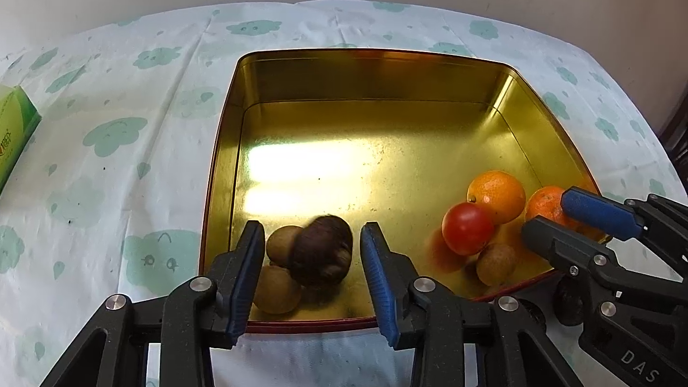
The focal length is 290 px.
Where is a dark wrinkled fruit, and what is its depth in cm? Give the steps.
Location: (321, 250)
Edge pixels: (291, 248), (351, 254)
Apparent size = √((351 - 291)² + (254 - 248)²) = 60 px
True size ≈ 2.8 cm
Distance = focal length · true size / apparent size = 290 · 2.8 / 60 = 13.5 cm
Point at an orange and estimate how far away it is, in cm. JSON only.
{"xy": [494, 190], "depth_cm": 14.9}
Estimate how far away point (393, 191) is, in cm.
18.4
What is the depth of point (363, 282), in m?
0.144
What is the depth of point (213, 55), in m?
0.292
